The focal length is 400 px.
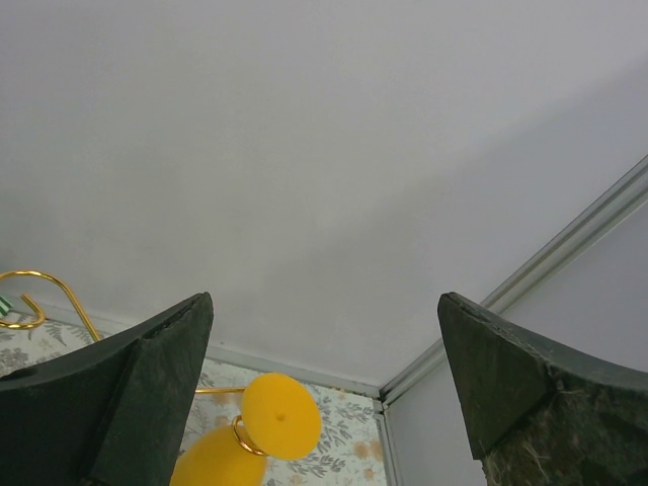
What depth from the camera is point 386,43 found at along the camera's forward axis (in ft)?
1.294

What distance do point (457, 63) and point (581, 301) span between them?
1.218 feet

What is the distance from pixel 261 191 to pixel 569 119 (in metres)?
0.380

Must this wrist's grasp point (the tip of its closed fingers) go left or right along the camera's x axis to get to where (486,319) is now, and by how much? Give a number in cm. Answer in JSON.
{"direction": "right", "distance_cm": 4.5}

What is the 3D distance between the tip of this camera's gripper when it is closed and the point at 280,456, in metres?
0.211

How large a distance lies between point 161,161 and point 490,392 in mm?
445

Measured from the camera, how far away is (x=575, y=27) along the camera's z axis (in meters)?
0.402

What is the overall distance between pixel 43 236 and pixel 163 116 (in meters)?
0.247

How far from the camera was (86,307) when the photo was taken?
23.69 inches

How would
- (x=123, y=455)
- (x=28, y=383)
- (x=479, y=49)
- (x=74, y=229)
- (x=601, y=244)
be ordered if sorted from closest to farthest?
(x=28, y=383), (x=123, y=455), (x=479, y=49), (x=74, y=229), (x=601, y=244)

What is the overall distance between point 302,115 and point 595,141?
1.203 ft

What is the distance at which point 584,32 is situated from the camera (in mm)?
406

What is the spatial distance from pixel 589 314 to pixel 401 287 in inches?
10.21

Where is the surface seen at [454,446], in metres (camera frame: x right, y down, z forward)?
(0.209, 0.329, 0.651)

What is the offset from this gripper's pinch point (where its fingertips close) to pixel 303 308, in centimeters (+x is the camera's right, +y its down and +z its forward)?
(-3.9, 8.0, 49.5)

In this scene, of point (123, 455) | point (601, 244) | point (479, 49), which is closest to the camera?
point (123, 455)

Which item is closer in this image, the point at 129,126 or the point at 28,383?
the point at 28,383

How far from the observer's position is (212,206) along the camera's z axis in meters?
0.500

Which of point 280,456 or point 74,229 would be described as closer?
point 280,456

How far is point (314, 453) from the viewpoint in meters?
0.630

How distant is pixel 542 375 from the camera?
7.7 centimetres

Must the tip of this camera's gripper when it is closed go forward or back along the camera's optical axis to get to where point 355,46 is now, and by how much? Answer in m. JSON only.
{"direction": "forward", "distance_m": 0.245}

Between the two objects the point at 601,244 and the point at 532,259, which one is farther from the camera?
the point at 532,259

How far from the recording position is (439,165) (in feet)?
1.615

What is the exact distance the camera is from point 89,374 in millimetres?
73

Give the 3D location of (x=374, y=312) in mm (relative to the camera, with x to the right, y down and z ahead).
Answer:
(78, 109, 666)

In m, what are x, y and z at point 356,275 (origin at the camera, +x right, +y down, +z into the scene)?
(0.045, 0.043, 0.605)
